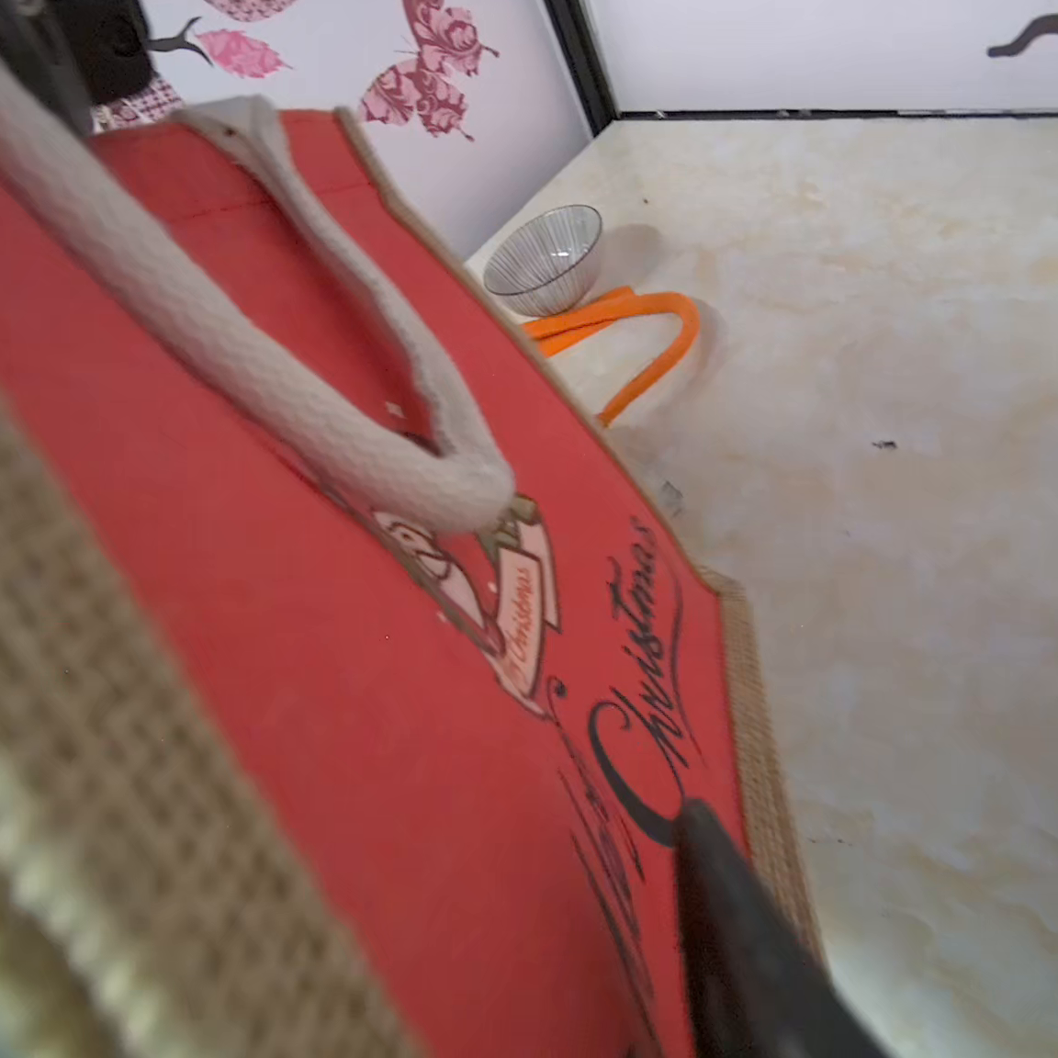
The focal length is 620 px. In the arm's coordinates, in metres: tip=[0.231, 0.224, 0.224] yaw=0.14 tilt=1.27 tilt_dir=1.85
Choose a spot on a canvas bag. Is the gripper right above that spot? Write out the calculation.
Canvas bag: pixel (382, 882)
Going straight down, the gripper lands at: (783, 1025)
Error right in the picture ~ -0.012 m
Error up in the picture ~ -0.009 m (measured in the arm's xy plane; from this camera angle, the point appears above the landing spot)
Picture right, in the arm's axes = (cos(yaw), sin(yaw)) = (cos(0.14), sin(0.14)) = (0.990, 0.140)
Picture up, in the arm's axes = (-sin(yaw), cos(yaw)) = (-0.140, 0.990)
Move = error right * picture right + error up * picture up = -0.012 * (0.990, 0.140) + (-0.009) * (-0.140, 0.990) = (-0.011, -0.011) m
Target = tip + move = (0.231, 0.224) + (-0.011, -0.011) = (0.220, 0.213) m
Distance to move = sqrt((-0.011)**2 + (-0.011)**2) = 0.016 m
Lined up (within 0.02 m)? 0.016 < 0.02, so yes
